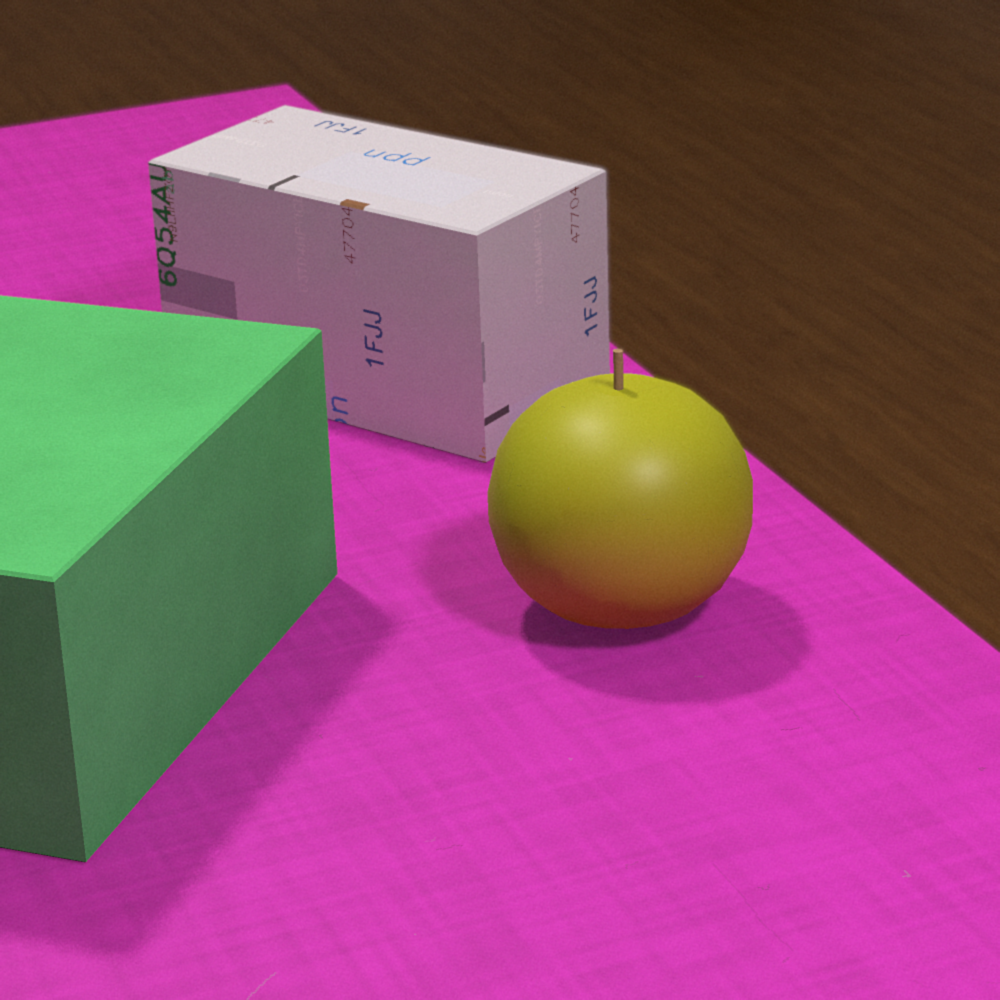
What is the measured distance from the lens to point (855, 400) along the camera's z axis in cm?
255.6

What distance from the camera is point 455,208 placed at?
0.792 meters

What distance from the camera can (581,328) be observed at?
829 millimetres

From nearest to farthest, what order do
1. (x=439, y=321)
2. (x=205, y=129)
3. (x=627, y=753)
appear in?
(x=627, y=753) < (x=439, y=321) < (x=205, y=129)

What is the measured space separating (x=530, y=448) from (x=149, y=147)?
1.430 feet

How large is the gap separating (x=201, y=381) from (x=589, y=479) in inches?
3.87

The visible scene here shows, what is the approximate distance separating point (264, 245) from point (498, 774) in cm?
23.5

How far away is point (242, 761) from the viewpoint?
65.8 cm

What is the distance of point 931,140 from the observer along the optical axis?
3.223 m

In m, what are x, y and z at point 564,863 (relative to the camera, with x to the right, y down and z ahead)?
(0.014, 0.080, 0.613)

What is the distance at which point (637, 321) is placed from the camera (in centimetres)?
274.9

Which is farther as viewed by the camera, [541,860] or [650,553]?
[650,553]

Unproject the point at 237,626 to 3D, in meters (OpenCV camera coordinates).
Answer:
(-0.064, 0.031, 0.683)

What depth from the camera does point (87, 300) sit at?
3.062 feet

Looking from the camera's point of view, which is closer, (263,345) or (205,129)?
(263,345)

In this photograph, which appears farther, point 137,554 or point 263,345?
point 263,345

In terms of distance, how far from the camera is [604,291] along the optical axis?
2.737ft

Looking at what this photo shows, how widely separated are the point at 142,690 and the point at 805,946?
163 millimetres

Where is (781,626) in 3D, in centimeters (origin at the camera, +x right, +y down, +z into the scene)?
(7.2, 3.2, 70.9)

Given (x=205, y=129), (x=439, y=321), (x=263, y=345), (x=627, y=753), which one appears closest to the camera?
(x=627, y=753)

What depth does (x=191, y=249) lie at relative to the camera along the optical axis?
0.844 metres

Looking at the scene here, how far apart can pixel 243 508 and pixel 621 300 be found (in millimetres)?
2140

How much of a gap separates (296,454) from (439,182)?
13.9cm
